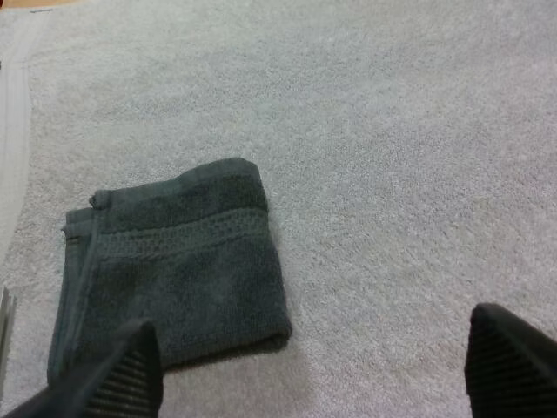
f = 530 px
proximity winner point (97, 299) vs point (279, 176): point (97, 299)
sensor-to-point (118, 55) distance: 53.6 centimeters
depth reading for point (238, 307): 32.1 centimeters
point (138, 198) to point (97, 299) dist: 8.3 centimeters
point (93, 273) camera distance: 34.4 centimeters
